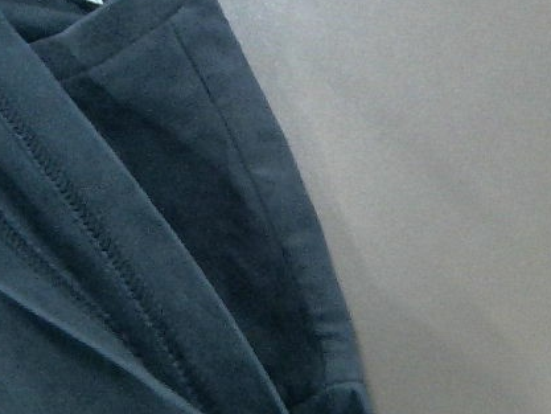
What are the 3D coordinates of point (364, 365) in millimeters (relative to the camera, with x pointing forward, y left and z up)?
(190, -27, -49)

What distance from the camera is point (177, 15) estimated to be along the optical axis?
20.0 centimetres

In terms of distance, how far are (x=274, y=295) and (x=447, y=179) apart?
6.5 cm

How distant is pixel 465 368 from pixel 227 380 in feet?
0.237

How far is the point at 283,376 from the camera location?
0.187 meters

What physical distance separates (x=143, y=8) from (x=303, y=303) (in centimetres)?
10.8

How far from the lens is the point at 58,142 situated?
0.191 metres

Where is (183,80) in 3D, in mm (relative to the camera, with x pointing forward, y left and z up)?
(199, 30, 41)

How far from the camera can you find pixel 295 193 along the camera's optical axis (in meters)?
0.196

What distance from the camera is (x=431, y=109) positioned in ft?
0.643

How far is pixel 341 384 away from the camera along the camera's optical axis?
0.611 feet

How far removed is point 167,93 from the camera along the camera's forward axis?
19.9 centimetres

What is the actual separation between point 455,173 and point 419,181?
1.1 cm

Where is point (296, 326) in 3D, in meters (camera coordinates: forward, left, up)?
(0.190, -0.007, -0.037)

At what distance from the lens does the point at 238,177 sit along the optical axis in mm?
196

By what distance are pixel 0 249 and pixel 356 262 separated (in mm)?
111

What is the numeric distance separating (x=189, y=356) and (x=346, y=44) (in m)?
0.111

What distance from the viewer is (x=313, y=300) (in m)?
0.191
